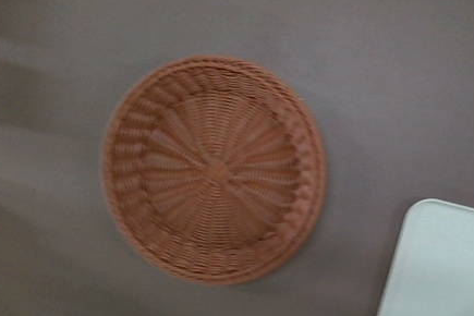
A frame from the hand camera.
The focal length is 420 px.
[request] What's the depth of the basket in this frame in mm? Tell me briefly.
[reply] 577 millimeters, roughly.
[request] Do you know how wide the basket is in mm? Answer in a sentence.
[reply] I'd estimate 290 millimeters.
